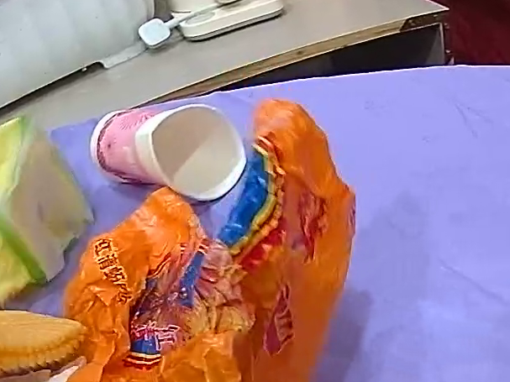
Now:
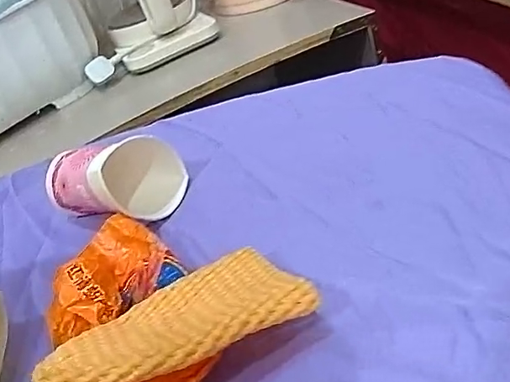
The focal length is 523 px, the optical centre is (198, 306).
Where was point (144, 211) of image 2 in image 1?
[192, 189]
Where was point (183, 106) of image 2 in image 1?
[241, 80]
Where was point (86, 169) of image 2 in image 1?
[136, 131]
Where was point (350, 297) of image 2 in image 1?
[417, 318]
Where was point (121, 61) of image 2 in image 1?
[177, 26]
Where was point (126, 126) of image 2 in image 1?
[178, 94]
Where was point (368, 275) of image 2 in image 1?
[439, 296]
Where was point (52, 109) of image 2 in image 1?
[99, 68]
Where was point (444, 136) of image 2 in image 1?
out of view
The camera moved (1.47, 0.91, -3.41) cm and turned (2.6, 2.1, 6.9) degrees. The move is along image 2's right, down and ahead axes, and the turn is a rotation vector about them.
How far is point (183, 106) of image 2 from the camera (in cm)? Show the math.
In image 1: (241, 80)
Lens distortion: too large to triangulate
Estimated depth ≈ 56.9 cm
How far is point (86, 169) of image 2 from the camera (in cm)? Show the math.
In image 1: (136, 131)
Lens distortion: too large to triangulate
Estimated depth ≈ 32.9 cm
